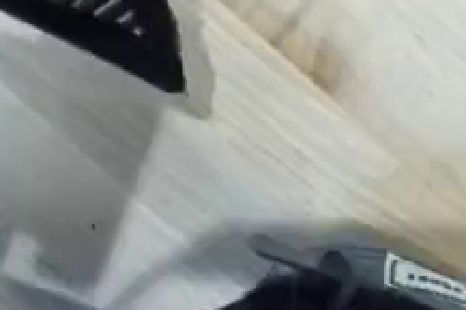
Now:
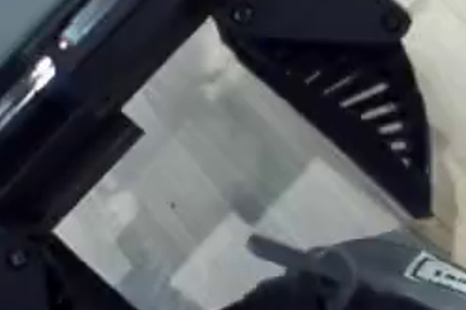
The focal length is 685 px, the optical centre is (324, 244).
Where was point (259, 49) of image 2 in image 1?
moved
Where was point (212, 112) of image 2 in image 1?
[115, 115]
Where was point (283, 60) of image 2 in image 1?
moved
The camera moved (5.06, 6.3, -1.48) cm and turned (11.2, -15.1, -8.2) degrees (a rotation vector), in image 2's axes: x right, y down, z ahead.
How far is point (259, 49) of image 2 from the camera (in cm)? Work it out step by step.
In image 1: it moved, so can't triangulate
Estimated depth ≈ 21.5 cm
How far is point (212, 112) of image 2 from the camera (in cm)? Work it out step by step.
In image 1: (115, 115)
Lens distortion: small
Without the rotation = (115, 115) rotated by (-11.2, 15.1, 8.2) degrees = (314, 239)
Parallax in y = 239 − 112 = 127 px
Pixels from centre = 239 − 244 = -5 px
Depth = (focal length × move down − pixels from centre × move ahead) ÷ parallax = (685 × 6.3 − (-5) × (-1.48)) ÷ 127 = (4315.5 − 7.4) ÷ 127 = 4308.1 ÷ 127 = 33.9 cm
